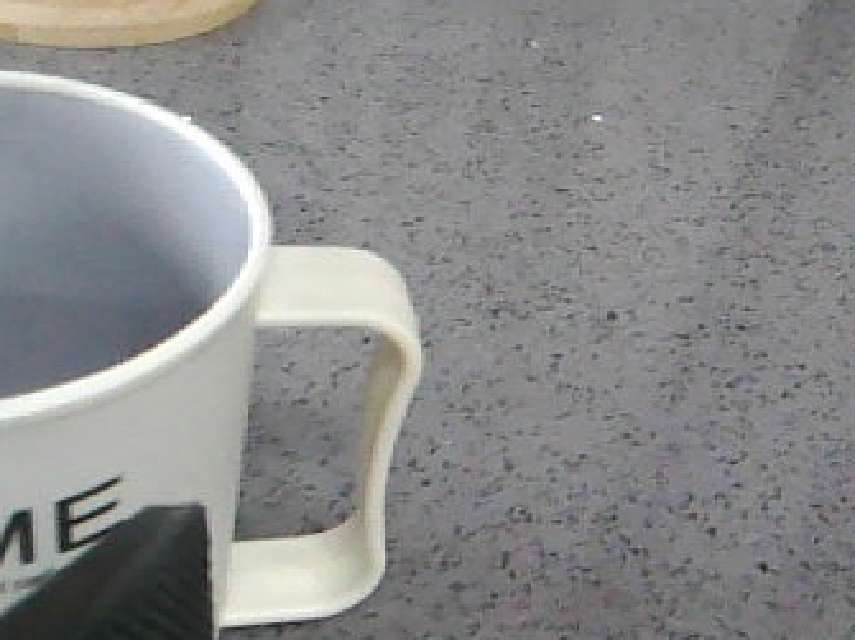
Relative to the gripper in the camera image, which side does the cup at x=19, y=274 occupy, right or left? left
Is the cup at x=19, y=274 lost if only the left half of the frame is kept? no
